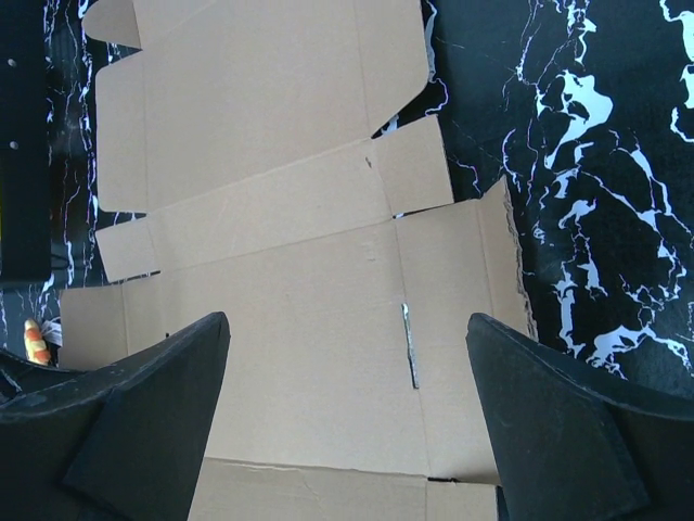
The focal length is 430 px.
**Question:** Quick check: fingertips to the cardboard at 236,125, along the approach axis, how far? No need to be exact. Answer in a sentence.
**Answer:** Along the tool axis, the cardboard at 236,125 sits beyond the tool tip by 10 inches.

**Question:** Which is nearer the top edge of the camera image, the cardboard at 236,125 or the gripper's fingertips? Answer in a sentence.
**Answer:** The cardboard at 236,125 is closer to the top edge than the gripper's fingertips.

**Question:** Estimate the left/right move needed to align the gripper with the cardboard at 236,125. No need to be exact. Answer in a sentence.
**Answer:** In the left-right direction, the cardboard at 236,125 is displaced from the claw by 4 inches to the left.

